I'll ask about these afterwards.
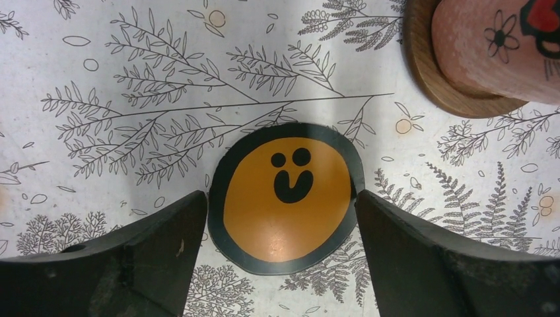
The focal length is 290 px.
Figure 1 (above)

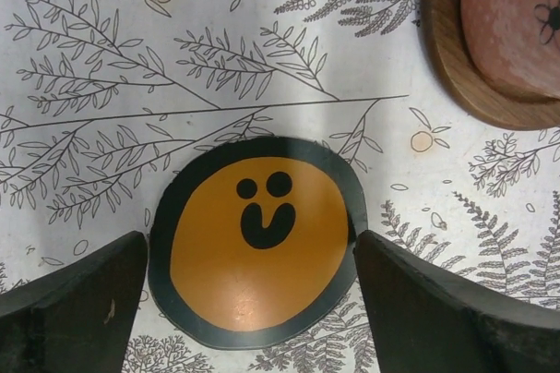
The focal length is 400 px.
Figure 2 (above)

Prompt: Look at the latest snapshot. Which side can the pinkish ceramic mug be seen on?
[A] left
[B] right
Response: [B] right

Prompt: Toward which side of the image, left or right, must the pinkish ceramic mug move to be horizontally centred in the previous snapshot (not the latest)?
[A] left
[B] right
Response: [A] left

